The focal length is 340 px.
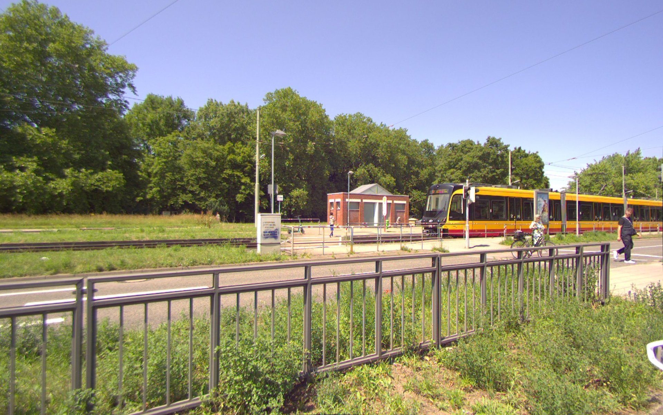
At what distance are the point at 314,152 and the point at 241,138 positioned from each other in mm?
13011

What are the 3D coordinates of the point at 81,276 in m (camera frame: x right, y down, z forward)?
(-6.26, 1.59, 8.43)

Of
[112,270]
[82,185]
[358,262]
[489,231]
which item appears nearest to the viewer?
[112,270]

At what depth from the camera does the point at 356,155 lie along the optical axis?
2878 inches

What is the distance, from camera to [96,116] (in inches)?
1633

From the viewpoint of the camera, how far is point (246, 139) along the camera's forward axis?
184 ft

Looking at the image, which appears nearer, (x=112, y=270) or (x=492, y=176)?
(x=112, y=270)

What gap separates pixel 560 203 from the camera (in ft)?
87.7

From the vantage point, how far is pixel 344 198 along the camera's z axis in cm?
3290

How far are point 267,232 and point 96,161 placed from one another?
3696 centimetres

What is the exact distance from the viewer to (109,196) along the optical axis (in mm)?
38431

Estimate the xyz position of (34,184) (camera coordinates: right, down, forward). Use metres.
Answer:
(-27.50, -2.28, 31.20)

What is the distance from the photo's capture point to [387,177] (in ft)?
225

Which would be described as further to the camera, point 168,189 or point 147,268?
point 168,189

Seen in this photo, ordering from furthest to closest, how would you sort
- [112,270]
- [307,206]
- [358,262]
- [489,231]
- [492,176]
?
[492,176] > [307,206] > [489,231] > [358,262] > [112,270]

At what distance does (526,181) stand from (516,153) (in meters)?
13.2

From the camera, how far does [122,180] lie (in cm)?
3830

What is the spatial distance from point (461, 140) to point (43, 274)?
225 feet

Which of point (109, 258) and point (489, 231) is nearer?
point (109, 258)

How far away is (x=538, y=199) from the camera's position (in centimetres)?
2062

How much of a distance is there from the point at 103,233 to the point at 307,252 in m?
11.8

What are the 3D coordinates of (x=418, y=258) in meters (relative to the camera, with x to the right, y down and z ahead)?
(3.05, 1.69, 12.27)

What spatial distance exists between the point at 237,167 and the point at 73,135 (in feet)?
64.1
